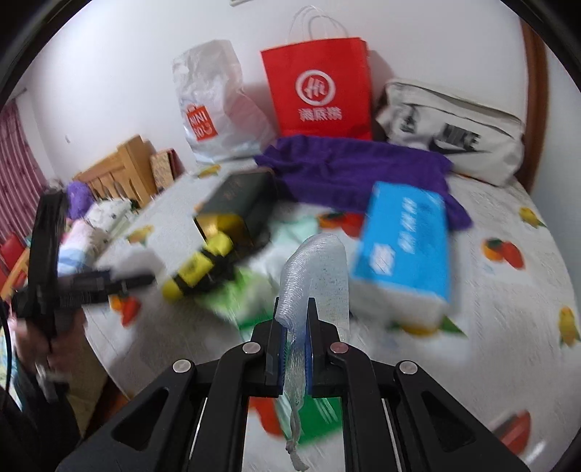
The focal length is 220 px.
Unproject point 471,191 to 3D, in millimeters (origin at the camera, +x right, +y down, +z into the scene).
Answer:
(333, -105, 315)

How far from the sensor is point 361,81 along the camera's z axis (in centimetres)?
36.0

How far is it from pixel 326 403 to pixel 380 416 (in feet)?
0.424

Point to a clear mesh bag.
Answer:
(320, 265)

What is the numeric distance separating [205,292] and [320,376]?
17.7cm

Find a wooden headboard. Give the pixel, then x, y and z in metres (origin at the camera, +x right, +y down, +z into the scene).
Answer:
(120, 167), at (-0.904, -0.410, 0.835)

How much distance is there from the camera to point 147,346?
20.6 centimetres

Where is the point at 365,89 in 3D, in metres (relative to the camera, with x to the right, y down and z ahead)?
(0.149, -0.335, 0.372)

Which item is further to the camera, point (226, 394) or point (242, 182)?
point (242, 182)

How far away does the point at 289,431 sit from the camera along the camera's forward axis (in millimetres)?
133

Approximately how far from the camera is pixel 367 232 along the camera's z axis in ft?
0.675

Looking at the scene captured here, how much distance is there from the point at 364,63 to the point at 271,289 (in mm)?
471

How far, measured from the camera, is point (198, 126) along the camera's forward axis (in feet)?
1.523

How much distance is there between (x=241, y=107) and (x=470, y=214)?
52.5 cm

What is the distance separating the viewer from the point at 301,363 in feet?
0.347

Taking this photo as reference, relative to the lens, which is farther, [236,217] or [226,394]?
[236,217]

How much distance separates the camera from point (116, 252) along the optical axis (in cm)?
35.5

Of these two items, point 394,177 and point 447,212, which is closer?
point 447,212

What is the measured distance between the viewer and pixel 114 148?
0.891 metres
